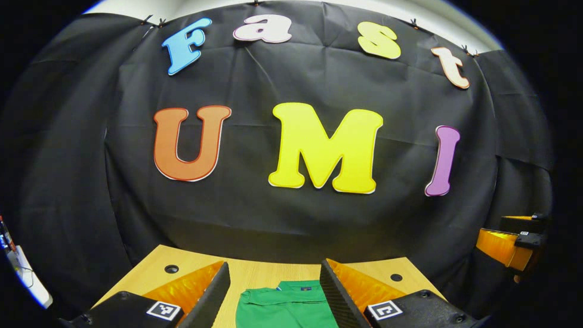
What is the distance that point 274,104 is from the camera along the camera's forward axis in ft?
1.863

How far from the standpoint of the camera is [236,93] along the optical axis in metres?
0.576

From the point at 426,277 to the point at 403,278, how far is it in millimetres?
200

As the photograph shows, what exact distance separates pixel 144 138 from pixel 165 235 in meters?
0.429

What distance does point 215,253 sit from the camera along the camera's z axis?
0.580 m

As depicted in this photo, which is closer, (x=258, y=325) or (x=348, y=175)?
(x=258, y=325)

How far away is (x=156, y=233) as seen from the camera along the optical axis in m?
0.571

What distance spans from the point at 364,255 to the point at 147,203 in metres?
0.842

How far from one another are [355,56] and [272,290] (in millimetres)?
897

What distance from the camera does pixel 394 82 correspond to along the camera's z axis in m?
0.545

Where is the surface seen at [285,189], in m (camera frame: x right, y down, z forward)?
(-0.018, 0.088, 0.566)

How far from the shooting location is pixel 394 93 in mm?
547

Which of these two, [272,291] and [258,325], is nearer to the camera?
[258,325]

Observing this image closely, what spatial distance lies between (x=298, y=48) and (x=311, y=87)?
19.2 centimetres

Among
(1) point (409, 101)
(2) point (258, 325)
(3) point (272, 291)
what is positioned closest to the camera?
(2) point (258, 325)

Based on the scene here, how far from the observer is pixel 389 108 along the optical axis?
54.9 centimetres

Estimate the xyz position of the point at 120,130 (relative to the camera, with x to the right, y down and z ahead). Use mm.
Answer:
(-654, -181, 511)

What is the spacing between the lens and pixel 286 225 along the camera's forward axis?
565 millimetres

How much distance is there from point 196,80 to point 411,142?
77.8 centimetres

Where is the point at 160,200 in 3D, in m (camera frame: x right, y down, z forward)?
(-0.463, 0.131, 0.549)

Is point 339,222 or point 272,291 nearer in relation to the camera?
point 272,291

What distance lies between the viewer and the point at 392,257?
59.5 centimetres

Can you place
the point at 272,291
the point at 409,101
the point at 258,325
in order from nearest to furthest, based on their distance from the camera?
1. the point at 258,325
2. the point at 272,291
3. the point at 409,101
